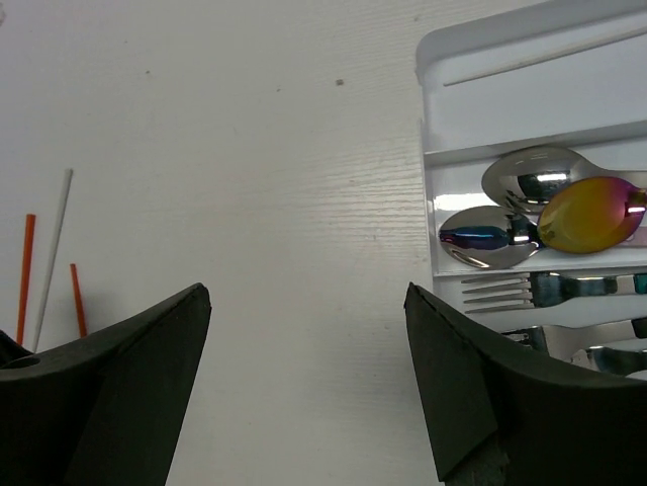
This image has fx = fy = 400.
Which one's further back, the surface at x=555, y=156 or the surface at x=100, y=20? Tell me briefly.
The surface at x=100, y=20, I'd say.

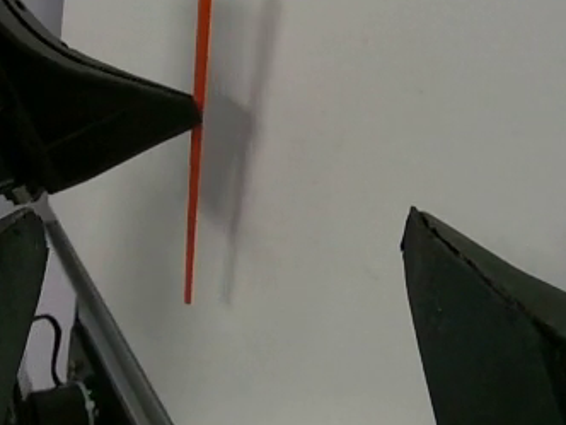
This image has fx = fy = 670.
Which one's further back, the surface at x=275, y=203 or the surface at x=561, y=62? Tell me briefly.
The surface at x=275, y=203, I'd say.

